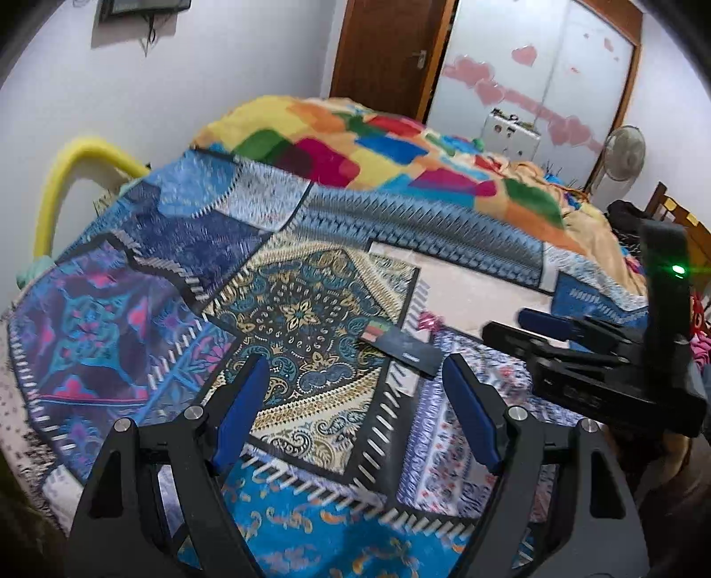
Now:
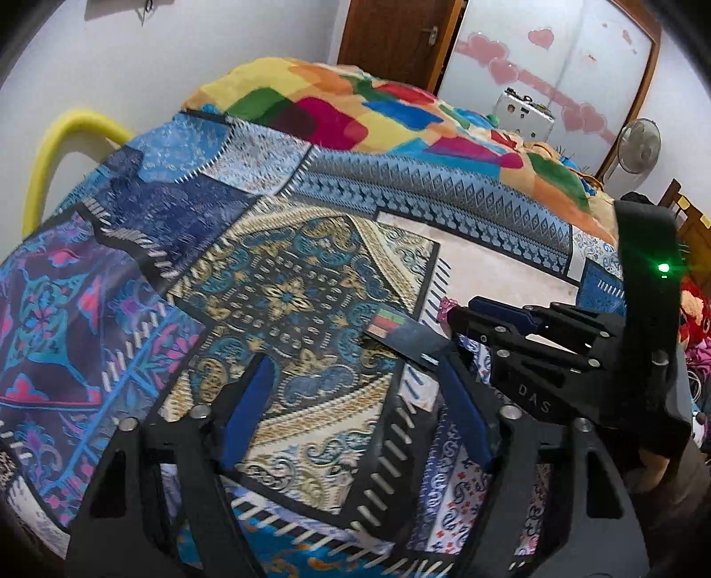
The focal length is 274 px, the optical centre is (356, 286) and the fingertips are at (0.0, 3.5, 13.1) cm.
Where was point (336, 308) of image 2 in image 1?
[337, 321]
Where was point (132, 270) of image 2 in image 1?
[172, 293]
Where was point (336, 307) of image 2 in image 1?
[337, 321]
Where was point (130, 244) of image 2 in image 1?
[167, 272]
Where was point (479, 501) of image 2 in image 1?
[455, 469]
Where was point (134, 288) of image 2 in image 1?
[174, 308]
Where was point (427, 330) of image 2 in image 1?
[408, 336]
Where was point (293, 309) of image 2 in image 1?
[304, 323]
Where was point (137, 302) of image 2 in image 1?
[176, 319]
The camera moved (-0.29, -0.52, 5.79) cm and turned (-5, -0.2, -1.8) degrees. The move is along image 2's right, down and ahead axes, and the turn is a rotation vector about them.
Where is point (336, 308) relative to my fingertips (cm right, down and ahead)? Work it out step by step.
Same point in image 1: (337, 321)
Lens distortion: too large to triangulate
Depth by eye ≈ 18.5 cm
Right of the camera = (x - centre x) · depth / focal length = (336 - 356) · 18.5 / 274 = -1.4 cm
Down from the camera = (y - centre y) · depth / focal length = (308 - 286) · 18.5 / 274 = 1.5 cm
Offset = (right, down, depth) - fingertips = (-1.4, 1.5, 18.5) - (0.0, 3.5, 13.1) = (-1.4, -2.0, 5.4) cm
Between the fingers? no
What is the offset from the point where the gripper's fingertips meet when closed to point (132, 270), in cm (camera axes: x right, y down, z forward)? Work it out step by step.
Same point in image 1: (172, 293)
Lens distortion: too large to triangulate
Depth by eye ≈ 14.9 cm
Right of the camera ≈ -16.3 cm
Down from the camera ≈ -1.2 cm
Offset = (right, down, depth) - fingertips = (-16.3, -1.2, 14.9) - (0.0, 3.5, 13.1) = (-16.3, -4.7, 1.8) cm
Between the fingers? no
